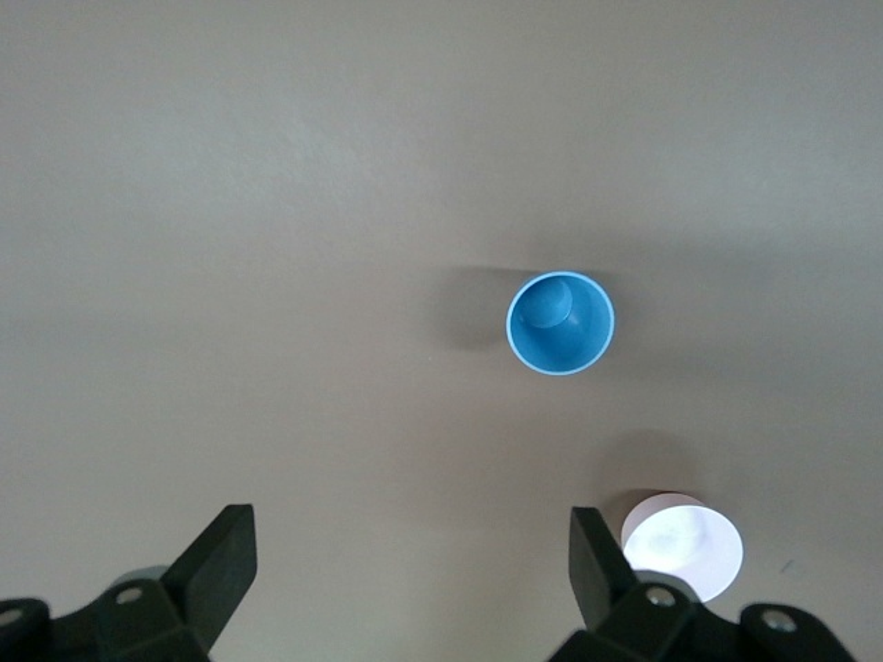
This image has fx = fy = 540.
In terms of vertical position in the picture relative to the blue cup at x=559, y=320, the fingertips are further down.
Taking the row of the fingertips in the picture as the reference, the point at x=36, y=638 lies below it.
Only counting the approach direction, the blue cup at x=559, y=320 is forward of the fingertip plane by 0.361 m.
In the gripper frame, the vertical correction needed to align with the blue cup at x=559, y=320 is 0.047 m up.
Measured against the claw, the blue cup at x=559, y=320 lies right.
